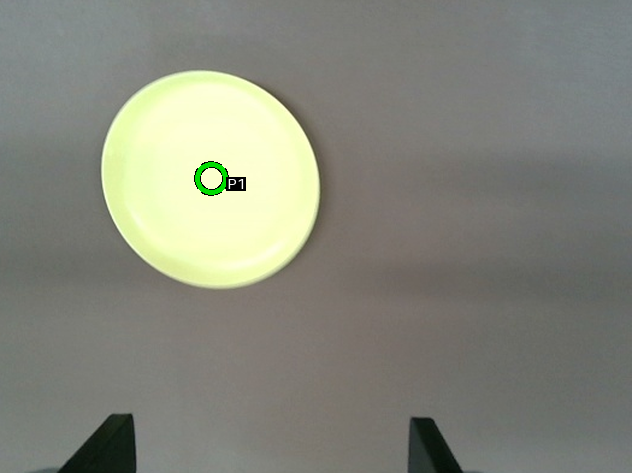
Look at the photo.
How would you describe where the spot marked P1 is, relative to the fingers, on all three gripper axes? left 7.1 cm, up 10.1 cm, forward 25.6 cm
